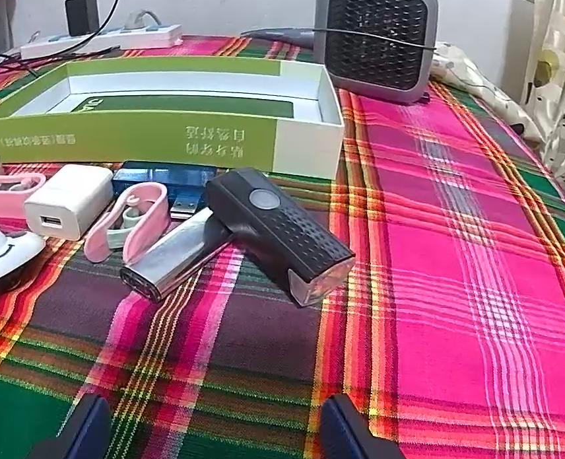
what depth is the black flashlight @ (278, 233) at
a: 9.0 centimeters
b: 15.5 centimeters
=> b: 15.5 centimeters
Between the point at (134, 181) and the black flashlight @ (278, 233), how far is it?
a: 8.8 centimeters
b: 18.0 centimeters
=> a: 8.8 centimeters
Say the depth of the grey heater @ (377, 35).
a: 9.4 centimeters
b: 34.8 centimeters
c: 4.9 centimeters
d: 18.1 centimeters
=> b: 34.8 centimeters
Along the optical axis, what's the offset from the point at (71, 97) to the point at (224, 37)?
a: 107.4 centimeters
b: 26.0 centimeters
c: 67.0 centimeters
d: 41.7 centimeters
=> b: 26.0 centimeters
